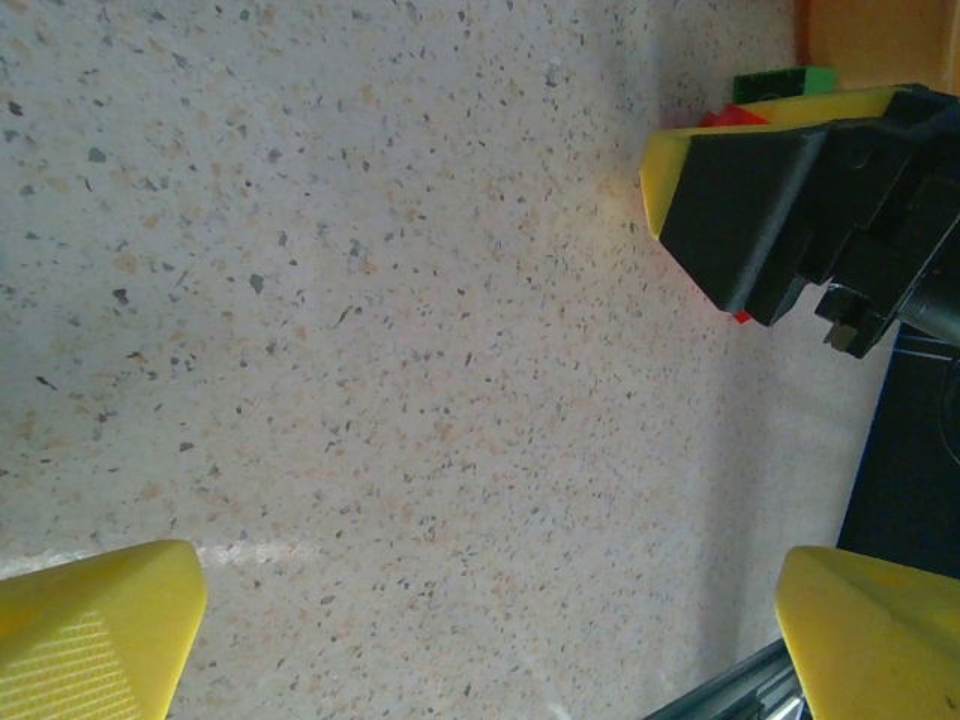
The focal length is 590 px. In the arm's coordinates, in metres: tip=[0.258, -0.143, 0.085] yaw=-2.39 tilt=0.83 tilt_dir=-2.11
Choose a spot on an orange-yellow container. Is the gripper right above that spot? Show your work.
Orange-yellow container: at (875, 41)
Spot straight below the gripper: (270, 442)
Offset right in the picture ≈ 0.298 m
Offset up in the picture ≈ 0.132 m
Picture right, in the arm's axes = (cos(yaw), sin(yaw)) = (cos(-2.39), sin(-2.39)) = (-0.731, -0.683)
Picture up, in the arm's axes = (-sin(yaw), cos(yaw)) = (0.683, -0.731)
Move = offset right × picture right + offset up × picture up = 0.298 × (-0.731, -0.683) + 0.132 × (0.683, -0.731) = (-0.128, -0.300) m
Goal = tip + move = (0.258, -0.143) + (-0.128, -0.300) = (0.130, -0.443) m
Length of the move = √((-0.128)² + (-0.300)²) = 0.326 m
Lined up (within 0.02 m)? 0.326 ≥ 0.02, so no
